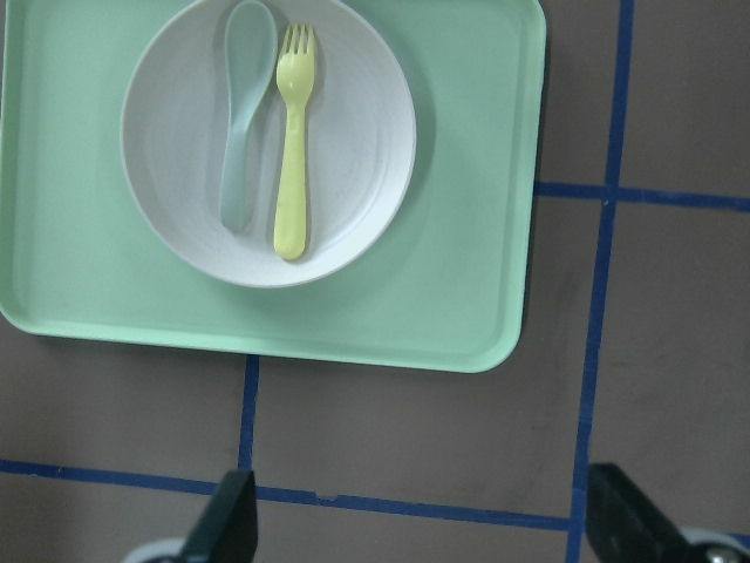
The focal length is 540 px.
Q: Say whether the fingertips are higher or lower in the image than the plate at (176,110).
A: In the image, the fingertips appear lower than the plate at (176,110).
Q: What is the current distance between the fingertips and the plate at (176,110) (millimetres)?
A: Around 321 millimetres, I'd say.
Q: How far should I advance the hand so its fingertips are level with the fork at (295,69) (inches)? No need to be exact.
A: Roughly 9 inches.
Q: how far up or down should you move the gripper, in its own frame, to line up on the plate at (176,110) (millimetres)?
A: Move 154 millimetres up.
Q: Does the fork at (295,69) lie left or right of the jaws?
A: Going by the photo, left.
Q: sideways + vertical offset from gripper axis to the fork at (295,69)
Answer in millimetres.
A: You'd move 69 millimetres left and 179 millimetres up.
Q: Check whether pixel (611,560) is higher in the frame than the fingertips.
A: No.
